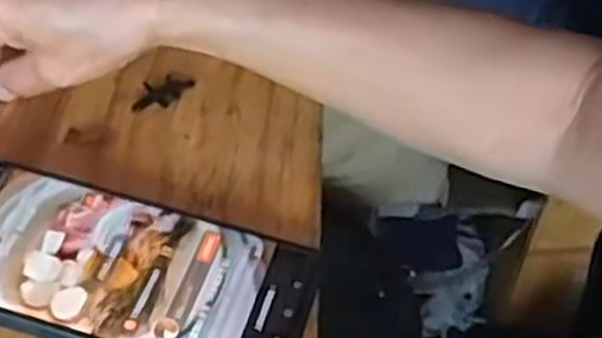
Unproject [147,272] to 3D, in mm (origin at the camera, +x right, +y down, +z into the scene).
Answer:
(-64, 43, 381)

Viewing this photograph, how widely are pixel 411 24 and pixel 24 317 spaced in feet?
0.67

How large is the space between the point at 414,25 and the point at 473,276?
0.89 metres

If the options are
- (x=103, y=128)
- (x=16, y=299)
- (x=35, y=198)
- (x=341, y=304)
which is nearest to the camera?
(x=16, y=299)

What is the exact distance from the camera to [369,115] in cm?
42.6

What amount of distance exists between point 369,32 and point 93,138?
0.15 m

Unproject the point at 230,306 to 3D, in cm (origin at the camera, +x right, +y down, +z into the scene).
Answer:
(-2.9, 5.6, 37.2)

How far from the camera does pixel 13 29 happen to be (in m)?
0.41

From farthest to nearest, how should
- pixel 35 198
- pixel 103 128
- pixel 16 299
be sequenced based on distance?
1. pixel 103 128
2. pixel 35 198
3. pixel 16 299

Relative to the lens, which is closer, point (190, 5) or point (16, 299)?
point (16, 299)

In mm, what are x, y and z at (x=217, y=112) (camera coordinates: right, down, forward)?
(-44, -30, 480)

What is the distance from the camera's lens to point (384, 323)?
0.59 m

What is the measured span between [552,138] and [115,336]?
203 millimetres

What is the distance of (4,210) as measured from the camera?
39.4 centimetres

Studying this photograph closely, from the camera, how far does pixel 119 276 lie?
37.6 centimetres

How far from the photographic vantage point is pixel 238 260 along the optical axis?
1.284 feet

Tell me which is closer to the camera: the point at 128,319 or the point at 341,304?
the point at 128,319

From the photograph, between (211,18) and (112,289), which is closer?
(112,289)

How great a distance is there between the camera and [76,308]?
362 mm

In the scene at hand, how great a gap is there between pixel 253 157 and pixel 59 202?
100 millimetres

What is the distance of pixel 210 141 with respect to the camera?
0.47 meters

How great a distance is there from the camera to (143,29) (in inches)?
16.22

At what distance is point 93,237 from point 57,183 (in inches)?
1.38
